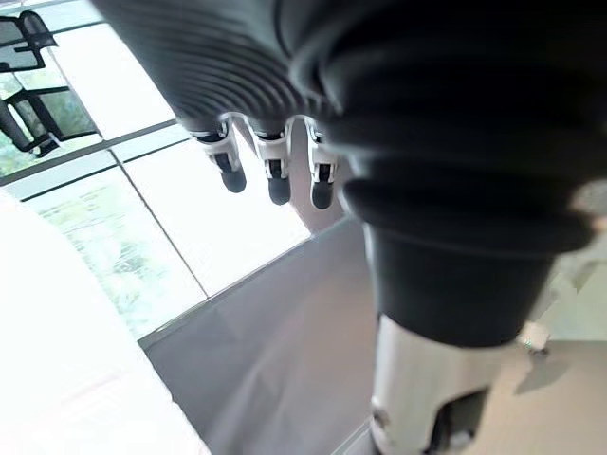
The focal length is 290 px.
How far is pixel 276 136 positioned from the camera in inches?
5.66

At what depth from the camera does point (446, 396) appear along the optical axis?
61 mm

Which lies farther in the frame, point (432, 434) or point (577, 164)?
point (432, 434)

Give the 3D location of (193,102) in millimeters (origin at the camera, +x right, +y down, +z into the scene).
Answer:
(-36, -41, 88)

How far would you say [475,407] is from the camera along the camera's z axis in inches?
2.49

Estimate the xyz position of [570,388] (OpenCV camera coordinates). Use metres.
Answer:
(0.899, 0.522, 0.987)

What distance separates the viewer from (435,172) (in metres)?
0.049

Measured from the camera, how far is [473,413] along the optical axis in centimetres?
6.4

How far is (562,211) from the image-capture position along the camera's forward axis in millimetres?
47

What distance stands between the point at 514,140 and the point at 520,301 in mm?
29

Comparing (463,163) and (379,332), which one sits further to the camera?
(379,332)

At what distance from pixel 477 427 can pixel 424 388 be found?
21mm

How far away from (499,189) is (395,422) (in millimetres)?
56

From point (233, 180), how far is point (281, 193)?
3.6 cm

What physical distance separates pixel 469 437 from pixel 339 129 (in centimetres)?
7.4

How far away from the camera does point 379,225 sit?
0.056 metres

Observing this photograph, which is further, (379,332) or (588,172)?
(379,332)

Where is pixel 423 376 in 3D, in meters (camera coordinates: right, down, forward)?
(0.024, 0.030, 0.061)

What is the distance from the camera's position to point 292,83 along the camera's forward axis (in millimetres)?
69

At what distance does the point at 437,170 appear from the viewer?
0.049m
